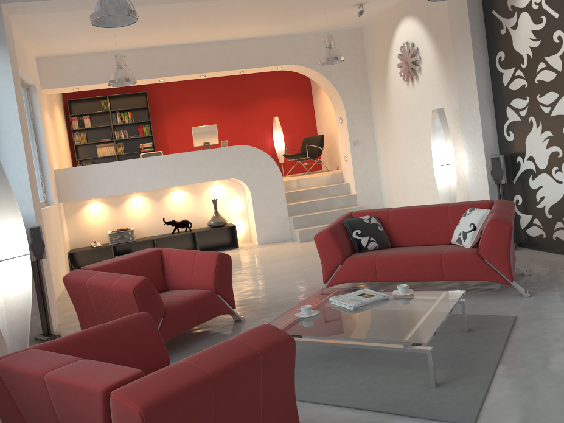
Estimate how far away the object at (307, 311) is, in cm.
386.4
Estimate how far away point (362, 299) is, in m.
4.042
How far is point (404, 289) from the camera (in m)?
4.027
